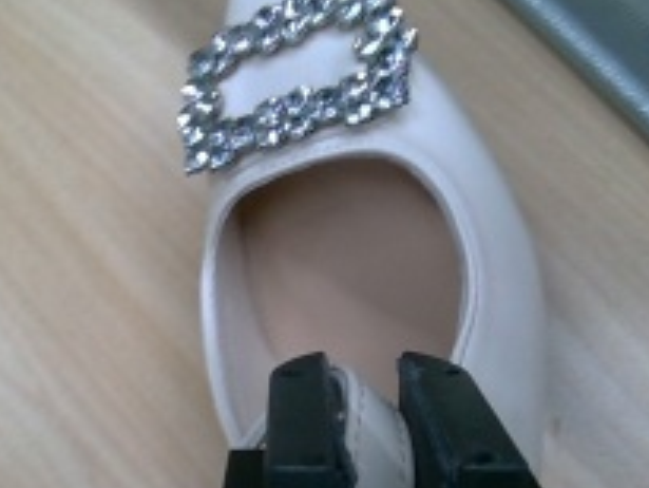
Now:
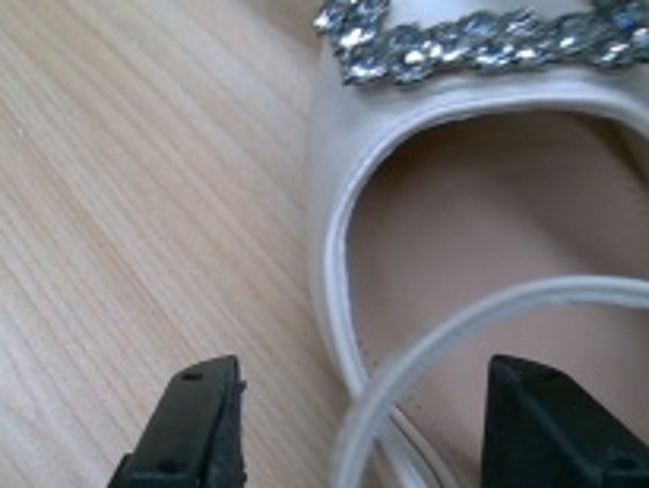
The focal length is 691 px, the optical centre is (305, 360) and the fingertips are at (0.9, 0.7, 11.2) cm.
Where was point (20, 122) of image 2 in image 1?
[15, 157]
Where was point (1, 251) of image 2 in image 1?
[4, 262]
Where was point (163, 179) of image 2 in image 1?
[137, 203]
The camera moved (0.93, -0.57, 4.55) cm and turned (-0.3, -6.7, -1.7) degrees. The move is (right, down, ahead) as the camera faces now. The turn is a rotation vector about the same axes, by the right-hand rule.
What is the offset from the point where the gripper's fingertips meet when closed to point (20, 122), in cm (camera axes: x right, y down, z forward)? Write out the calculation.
Match in image 1: (15, 157)
Lens distortion: small
Corrected for the turn = (15, 157) rotated by (0.3, 6.7, 1.7) degrees = (111, 154)
Disparity in x = 111 - 20 = 91 px
Pixels from centre = 111 - 305 = -194 px
Depth = (focal length * move right - pixels from centre * move ahead) / disparity = (691 * 0.93 - (-194) * 4.55) / 91 = (642.63 - (-882.7)) / 91 = 1525.33 / 91 = 16.8 cm
Right of the camera = (x - centre x) * depth / focal length = (20 - 305) * 16.8 / 691 = -6.9 cm
Down from the camera = (y - centre y) * depth / focal length = (122 - 360) * 16.8 / 691 = -5.8 cm
Offset = (right, down, depth) - fingertips = (-6.9, -5.8, 16.8) - (0.9, 0.7, 11.2) = (-7.8, -6.5, 5.6) cm
Between the fingers? no
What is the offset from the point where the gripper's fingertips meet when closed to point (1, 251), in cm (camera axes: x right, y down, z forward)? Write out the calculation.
Match in image 1: (4, 262)
Lens distortion: small
Corrected for the turn = (4, 262) rotated by (0.3, 6.7, 1.7) degrees = (99, 255)
Disparity in x = 99 - 1 = 98 px
Pixels from centre = 99 - 305 = -206 px
Depth = (focal length * move right - pixels from centre * move ahead) / disparity = (691 * 0.93 - (-206) * 4.55) / 98 = (642.63 - (-937.3)) / 98 = 1579.93 / 98 = 16.1 cm
Right of the camera = (x - centre x) * depth / focal length = (1 - 305) * 16.1 / 691 = -7.1 cm
Down from the camera = (y - centre y) * depth / focal length = (251 - 360) * 16.1 / 691 = -2.5 cm
Offset = (right, down, depth) - fingertips = (-7.1, -2.5, 16.1) - (0.9, 0.7, 11.2) = (-8.0, -3.2, 4.9) cm
Between the fingers? no
